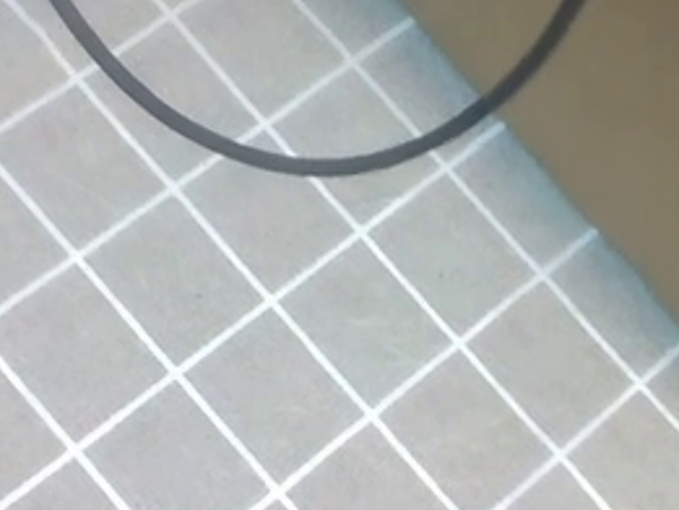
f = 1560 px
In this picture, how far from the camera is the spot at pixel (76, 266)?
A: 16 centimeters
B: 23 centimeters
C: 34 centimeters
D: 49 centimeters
D

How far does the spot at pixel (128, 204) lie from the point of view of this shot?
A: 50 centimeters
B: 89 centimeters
A

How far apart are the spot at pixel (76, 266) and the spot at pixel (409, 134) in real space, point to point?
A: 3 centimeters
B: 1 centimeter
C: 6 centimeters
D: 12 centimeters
D

